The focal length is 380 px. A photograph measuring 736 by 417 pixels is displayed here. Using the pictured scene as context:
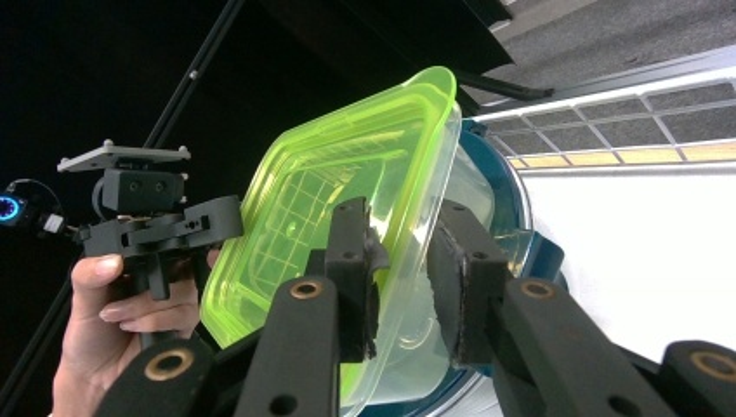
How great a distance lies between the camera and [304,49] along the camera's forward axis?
1.278 meters

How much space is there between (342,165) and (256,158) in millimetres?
1109

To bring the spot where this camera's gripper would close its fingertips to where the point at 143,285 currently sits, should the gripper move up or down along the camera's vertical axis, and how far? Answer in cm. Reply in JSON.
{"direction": "down", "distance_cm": 4.5}

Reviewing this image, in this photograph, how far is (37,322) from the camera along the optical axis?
996 mm

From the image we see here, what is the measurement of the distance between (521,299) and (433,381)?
8.4 cm

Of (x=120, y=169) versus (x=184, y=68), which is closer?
(x=120, y=169)

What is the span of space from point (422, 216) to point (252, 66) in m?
1.242

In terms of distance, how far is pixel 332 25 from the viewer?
51.71 inches

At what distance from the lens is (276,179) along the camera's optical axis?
215mm

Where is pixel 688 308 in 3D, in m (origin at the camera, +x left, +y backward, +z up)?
(-0.122, -0.142, -0.038)

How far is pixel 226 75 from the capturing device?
1.143 meters

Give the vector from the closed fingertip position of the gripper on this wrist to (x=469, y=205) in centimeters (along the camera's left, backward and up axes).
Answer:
(-2.9, -2.8, 0.7)

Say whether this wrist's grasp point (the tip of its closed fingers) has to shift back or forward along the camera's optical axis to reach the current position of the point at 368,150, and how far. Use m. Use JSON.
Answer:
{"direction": "forward", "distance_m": 0.063}

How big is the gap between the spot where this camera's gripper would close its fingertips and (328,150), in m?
0.096

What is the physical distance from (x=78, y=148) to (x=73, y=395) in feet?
3.062

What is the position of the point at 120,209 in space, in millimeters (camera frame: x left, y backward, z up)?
(165, -251, -1)

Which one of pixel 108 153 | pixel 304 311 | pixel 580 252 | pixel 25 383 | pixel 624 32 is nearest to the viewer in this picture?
pixel 304 311

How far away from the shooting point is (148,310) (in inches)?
9.70

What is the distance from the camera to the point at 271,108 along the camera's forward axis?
1.245m

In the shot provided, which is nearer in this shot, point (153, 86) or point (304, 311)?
point (304, 311)

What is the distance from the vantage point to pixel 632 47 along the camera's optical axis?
1.200m

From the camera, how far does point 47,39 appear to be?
0.905m

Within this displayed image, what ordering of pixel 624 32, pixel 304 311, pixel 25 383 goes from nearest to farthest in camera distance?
pixel 304 311 < pixel 25 383 < pixel 624 32

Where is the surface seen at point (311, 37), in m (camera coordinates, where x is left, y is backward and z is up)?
(0.190, -1.283, 0.582)

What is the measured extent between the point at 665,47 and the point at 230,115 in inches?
52.43

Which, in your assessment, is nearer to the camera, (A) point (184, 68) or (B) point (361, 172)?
(B) point (361, 172)

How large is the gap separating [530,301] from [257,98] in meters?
1.266
